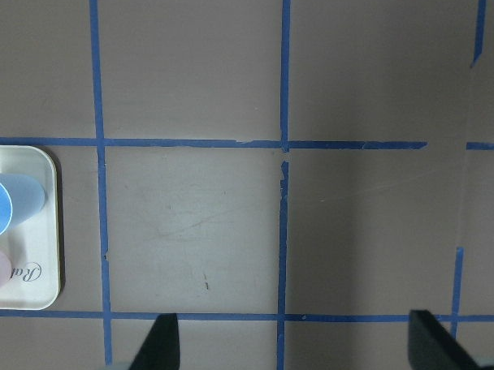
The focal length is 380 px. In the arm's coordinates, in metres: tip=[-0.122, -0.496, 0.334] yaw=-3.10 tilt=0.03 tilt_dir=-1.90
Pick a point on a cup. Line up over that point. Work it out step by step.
Cup: pixel (22, 195)
Spot straight below the gripper: (271, 205)
Offset right in the image: about -0.292 m
Offset up in the image: about 0.027 m
Image right, in the arm's axes = (cos(yaw), sin(yaw)) = (cos(-3.10), sin(-3.10)) = (-0.999, -0.042)
Image up, in the arm's axes = (-sin(yaw), cos(yaw)) = (0.042, -0.999)
Move = offset right * image right + offset up * image up = -0.292 * (-0.999, -0.042) + 0.027 * (0.042, -0.999) = (0.293, -0.015) m
Goal = tip + move = (-0.122, -0.496) + (0.293, -0.015) = (0.171, -0.511) m
Length of the move = sqrt(0.293^2 + (-0.015)^2) = 0.293 m
Lined up to begin with (within 0.02 m)? 0.293 >= 0.02, so no
